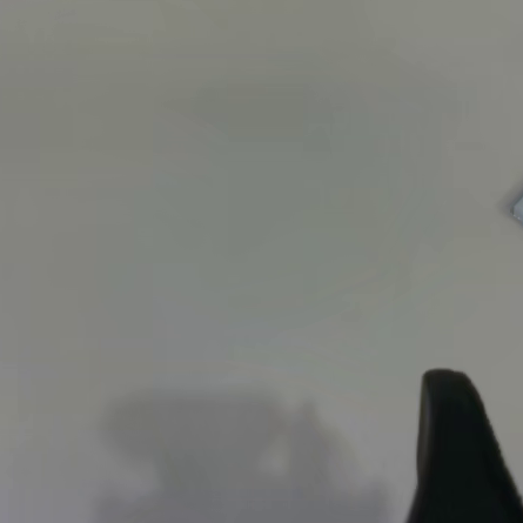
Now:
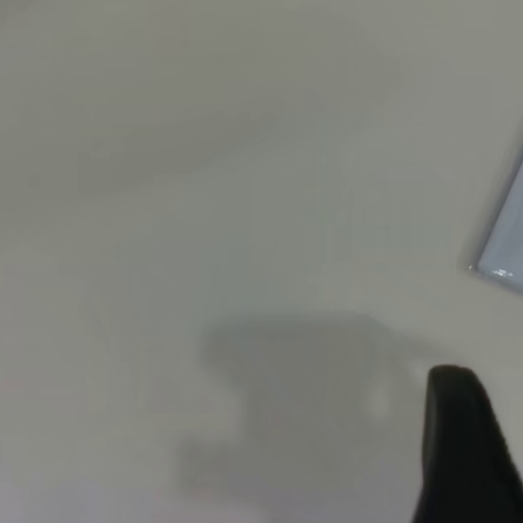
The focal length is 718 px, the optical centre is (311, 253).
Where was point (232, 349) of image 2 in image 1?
[314, 201]
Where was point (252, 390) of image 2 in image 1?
[319, 236]
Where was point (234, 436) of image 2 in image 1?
[295, 265]
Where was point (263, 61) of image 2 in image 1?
[406, 1]
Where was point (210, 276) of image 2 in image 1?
[315, 143]
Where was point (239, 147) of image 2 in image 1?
[367, 56]
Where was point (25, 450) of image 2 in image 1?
[131, 220]
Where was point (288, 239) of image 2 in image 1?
[383, 135]
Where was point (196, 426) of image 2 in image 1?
[269, 247]
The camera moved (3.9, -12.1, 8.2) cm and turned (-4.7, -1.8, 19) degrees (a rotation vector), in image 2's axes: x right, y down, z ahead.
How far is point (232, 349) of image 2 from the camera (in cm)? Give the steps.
Same point in image 1: (314, 201)
Lens distortion: small
Corrected for the turn = (314, 201) rotated by (4.7, 1.8, -19) degrees = (309, 141)
Shift in y = 141 − 349 = -208 px
Pixels from centre = 141 − 253 = -112 px
Depth = (focal length × move down − pixels from centre × move ahead) / shift = (718 × (-12.1) − (-112) × 8.2) / (-208) = (-8687.8 − (-918.4)) / (-208) = -7769.4 / (-208) = 37.4 cm
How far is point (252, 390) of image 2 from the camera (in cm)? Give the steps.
Same point in image 1: (319, 236)
Lens distortion: small
Corrected for the turn = (319, 236) rotated by (4.7, 1.8, -19) degrees = (326, 172)
Shift in y = 172 − 390 = -218 px
Pixels from centre = 172 − 253 = -81 px
Depth = (focal length × move down − pixels from centre × move ahead) / shift = (718 × (-12.1) − (-81) × 8.2) / (-218) = (-8687.8 − (-664.2)) / (-218) = -8023.6 / (-218) = 36.8 cm
